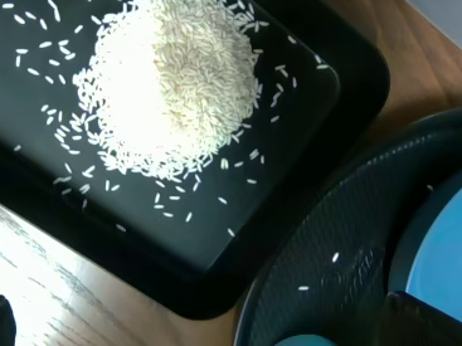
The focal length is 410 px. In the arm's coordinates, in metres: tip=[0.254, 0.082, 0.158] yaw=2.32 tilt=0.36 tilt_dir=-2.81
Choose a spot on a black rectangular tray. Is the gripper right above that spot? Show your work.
Black rectangular tray: at (191, 266)
Where the gripper would land: (155, 189)
Offset right in the picture ≈ 0.023 m
Offset up in the picture ≈ -0.052 m
Picture right, in the arm's axes = (cos(yaw), sin(yaw)) = (cos(2.32), sin(2.32)) = (-0.681, 0.732)
Picture up, in the arm's axes = (-sin(yaw), cos(yaw)) = (-0.732, -0.681)
Move = offset right × picture right + offset up × picture up = 0.023 × (-0.681, 0.732) + (-0.052) × (-0.732, -0.681) = (0.022, 0.052) m
New position = tip + move = (0.254, 0.082) + (0.022, 0.052) = (0.276, 0.134) m
Length of the move = √(0.022² + 0.052²) = 0.056 m
Lined up (within 0.02 m)? 0.056 ≥ 0.02, so no
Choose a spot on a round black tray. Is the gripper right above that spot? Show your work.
Round black tray: at (368, 200)
Where the gripper would land: (155, 189)
Offset right in the picture ≈ 0.143 m
Offset up in the picture ≈ -0.010 m
Picture right, in the arm's axes = (cos(yaw), sin(yaw)) = (cos(2.32), sin(2.32)) = (-0.681, 0.732)
Picture up, in the arm's axes = (-sin(yaw), cos(yaw)) = (-0.732, -0.681)
Move = offset right × picture right + offset up × picture up = 0.143 × (-0.681, 0.732) + (-0.010) × (-0.732, -0.681) = (-0.090, 0.111) m
New position = tip + move = (0.254, 0.082) + (-0.090, 0.111) = (0.164, 0.193) m
Length of the move = √((-0.090)² + 0.111²) = 0.143 m
Lined up (within 0.02 m)? 0.143 ≥ 0.02, so no
